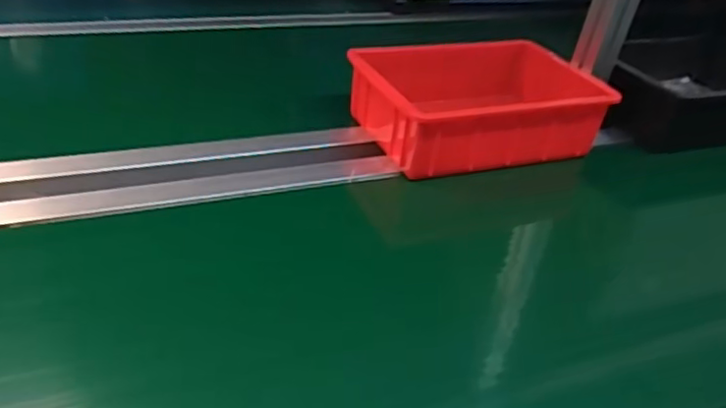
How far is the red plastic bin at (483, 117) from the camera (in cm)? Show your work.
Opposite edges: (350, 114), (620, 100)
Actual size ≈ 35.9 cm
Size in the image = √((620 - 350)² + (114 - 100)²) = 270 px
Focal length ≈ 610 px
Depth = focal length × actual size / size in the image = 610 × 35.9 / 270 = 81.1 cm
